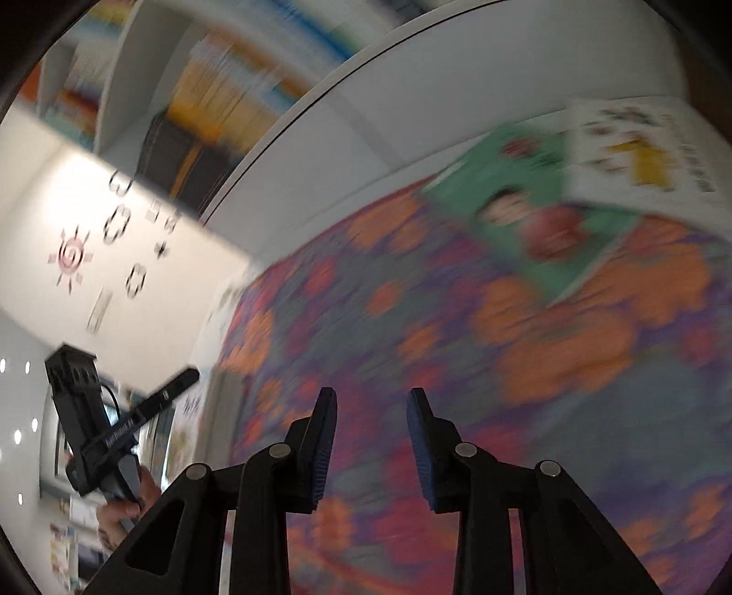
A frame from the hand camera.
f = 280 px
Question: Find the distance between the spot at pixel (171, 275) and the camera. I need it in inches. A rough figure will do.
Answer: ~57 in

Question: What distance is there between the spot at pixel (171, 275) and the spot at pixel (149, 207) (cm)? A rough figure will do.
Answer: ~52 cm

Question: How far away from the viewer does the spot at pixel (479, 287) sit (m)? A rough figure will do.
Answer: ~0.21 m

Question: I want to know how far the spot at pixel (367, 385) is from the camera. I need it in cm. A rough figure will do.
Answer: ~24 cm

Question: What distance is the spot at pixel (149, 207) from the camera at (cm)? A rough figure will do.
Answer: ~134 cm

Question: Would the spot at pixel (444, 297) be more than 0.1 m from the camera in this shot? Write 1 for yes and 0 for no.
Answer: 1

